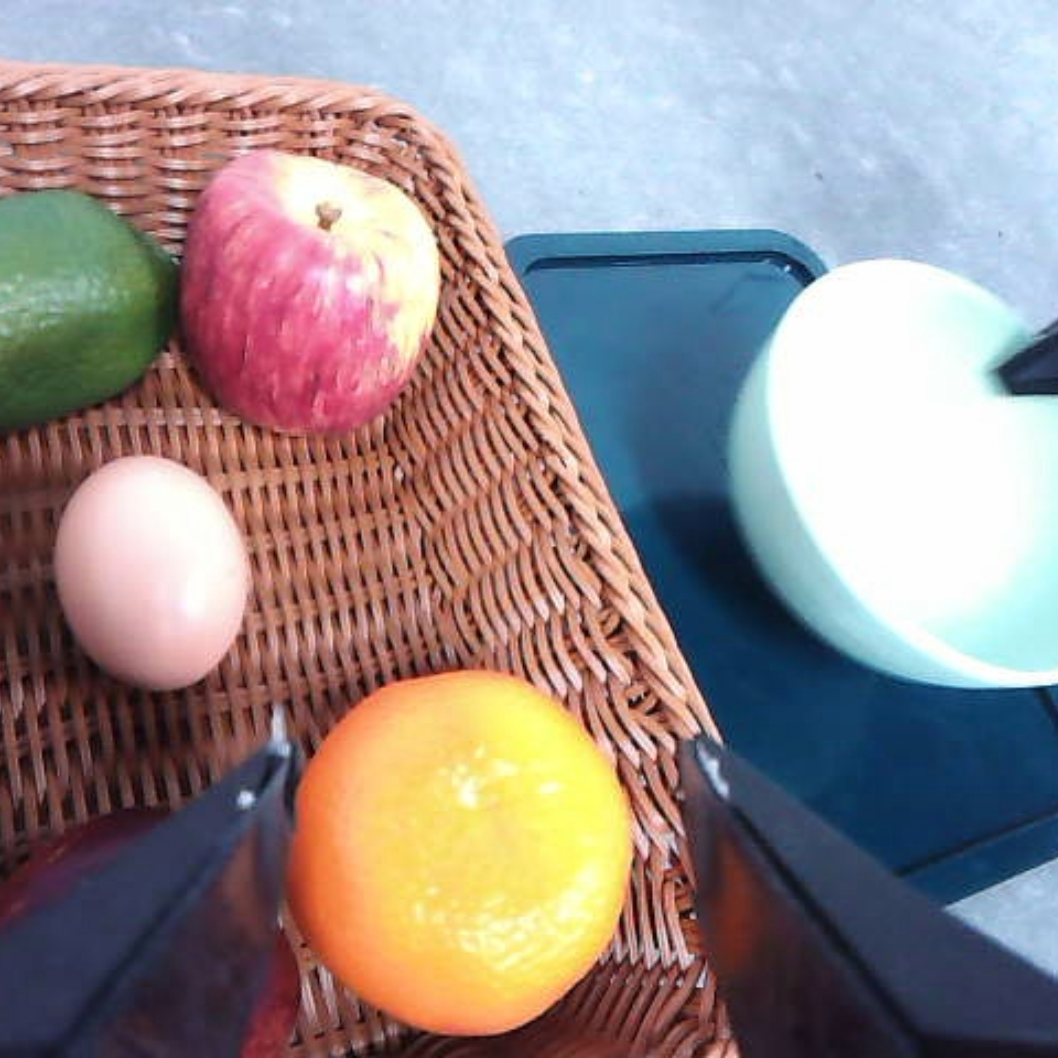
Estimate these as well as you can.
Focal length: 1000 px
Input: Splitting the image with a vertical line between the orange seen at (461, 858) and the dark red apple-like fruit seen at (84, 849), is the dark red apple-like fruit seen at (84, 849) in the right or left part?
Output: left
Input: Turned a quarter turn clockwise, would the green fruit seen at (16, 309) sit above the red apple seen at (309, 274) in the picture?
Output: yes
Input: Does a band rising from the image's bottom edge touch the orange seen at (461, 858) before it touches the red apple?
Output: yes
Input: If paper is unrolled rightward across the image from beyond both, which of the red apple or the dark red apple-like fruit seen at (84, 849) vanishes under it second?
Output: the red apple
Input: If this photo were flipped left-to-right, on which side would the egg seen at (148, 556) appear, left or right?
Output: right
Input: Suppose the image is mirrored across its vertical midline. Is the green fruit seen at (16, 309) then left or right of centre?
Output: right
